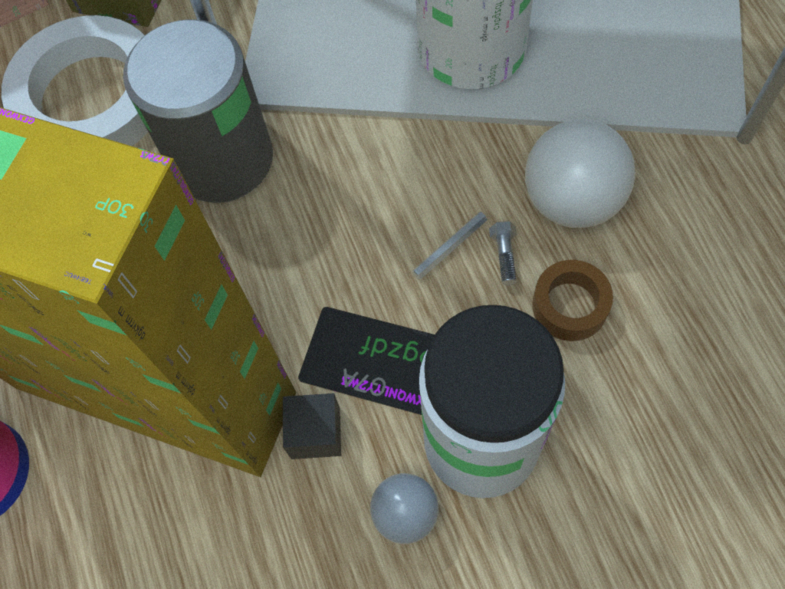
the point at (x=183, y=23) depth (from camera) ... 54.1cm
further back: the card seen at (x=366, y=359) or the ball seen at (x=404, y=508) ... the card
line length the ball seen at (x=404, y=508) to the point at (x=195, y=31) ... 31.4cm
